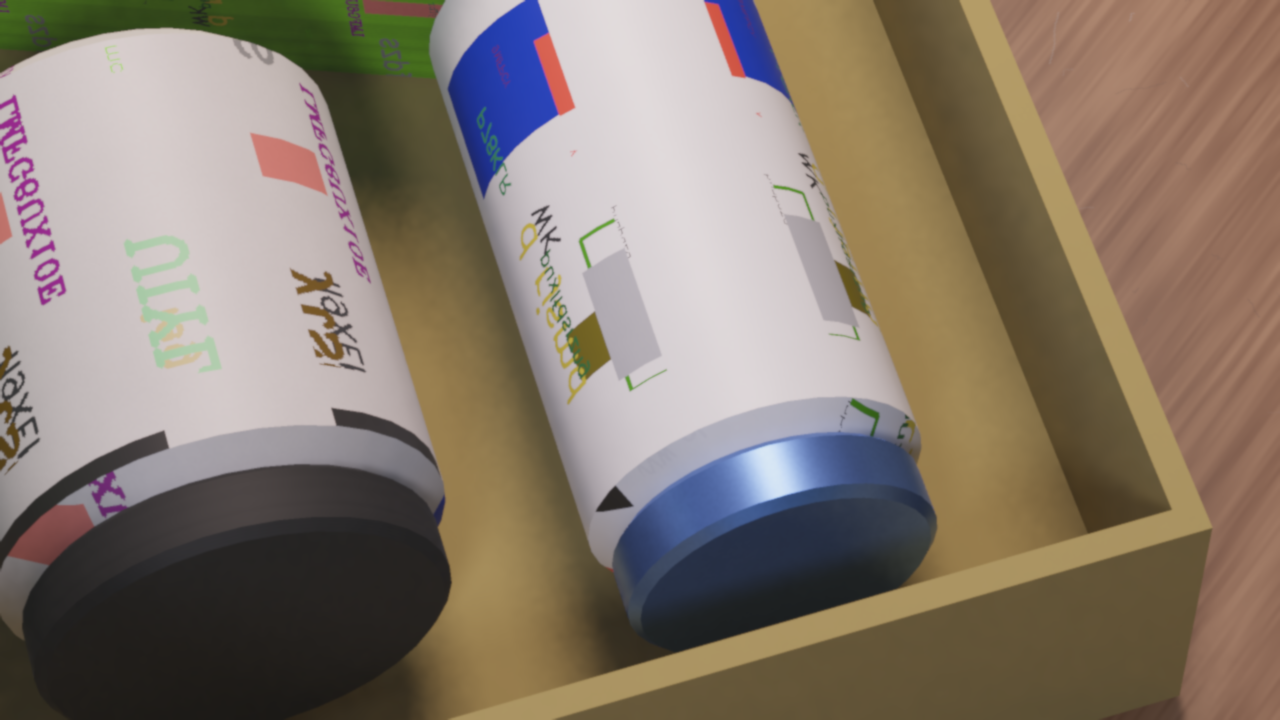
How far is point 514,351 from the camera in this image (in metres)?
0.809

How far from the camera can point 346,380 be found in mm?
719

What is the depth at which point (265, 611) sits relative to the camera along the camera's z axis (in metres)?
0.721

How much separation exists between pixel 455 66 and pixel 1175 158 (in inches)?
6.40

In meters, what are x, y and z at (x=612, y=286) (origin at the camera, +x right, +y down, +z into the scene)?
(-0.005, -0.014, 0.740)

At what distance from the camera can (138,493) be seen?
70.1cm

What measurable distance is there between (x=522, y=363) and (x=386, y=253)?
0.041m

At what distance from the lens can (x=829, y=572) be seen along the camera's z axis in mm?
744

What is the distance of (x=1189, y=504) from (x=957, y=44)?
0.122 metres

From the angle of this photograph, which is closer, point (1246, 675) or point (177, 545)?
point (177, 545)

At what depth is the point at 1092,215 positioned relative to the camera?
823mm

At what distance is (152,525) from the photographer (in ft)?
2.284

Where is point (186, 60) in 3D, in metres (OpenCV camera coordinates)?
(-0.090, -0.059, 0.746)

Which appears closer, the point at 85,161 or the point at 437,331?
the point at 85,161

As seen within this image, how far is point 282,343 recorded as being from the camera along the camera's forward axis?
28.14 inches

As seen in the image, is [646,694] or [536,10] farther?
[536,10]

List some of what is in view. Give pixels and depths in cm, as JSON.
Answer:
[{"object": "jar", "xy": [686, 309], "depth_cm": 73.2}]

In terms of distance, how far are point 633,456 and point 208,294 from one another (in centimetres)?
8.7
